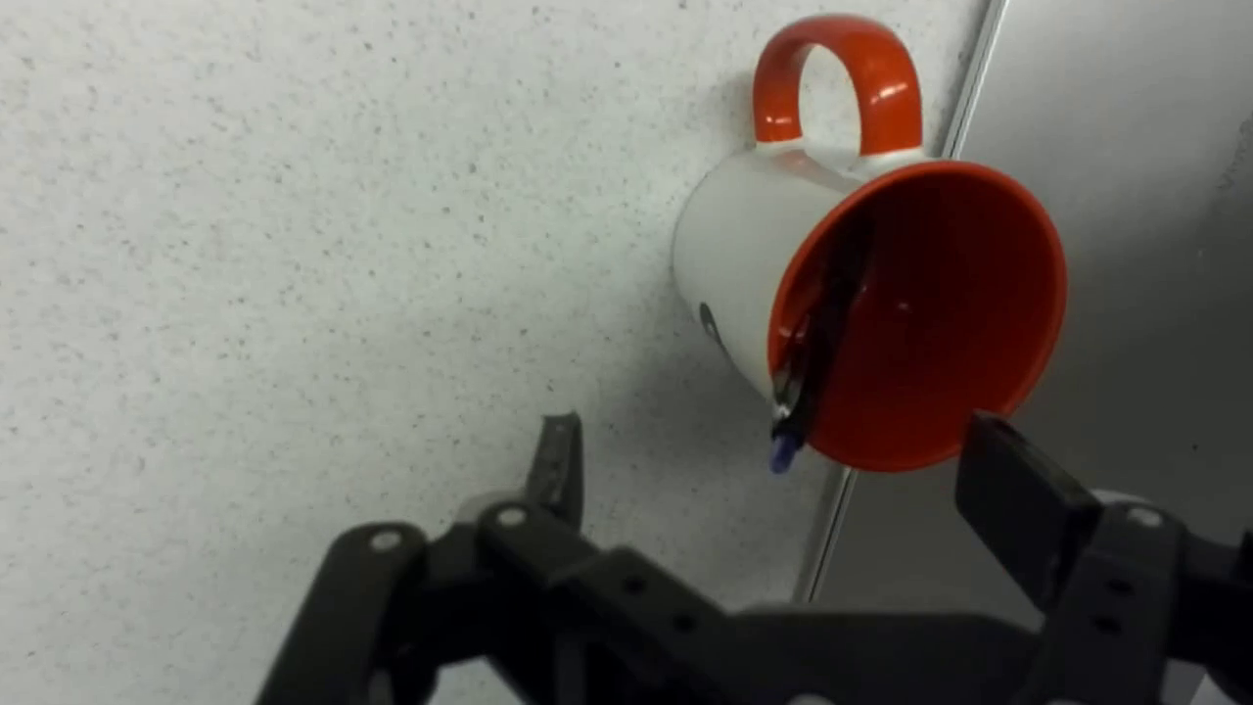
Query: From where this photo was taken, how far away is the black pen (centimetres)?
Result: Estimated at 17.4cm.
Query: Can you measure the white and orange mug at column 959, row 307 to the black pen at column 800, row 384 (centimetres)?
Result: About 7.7cm, straight-line.
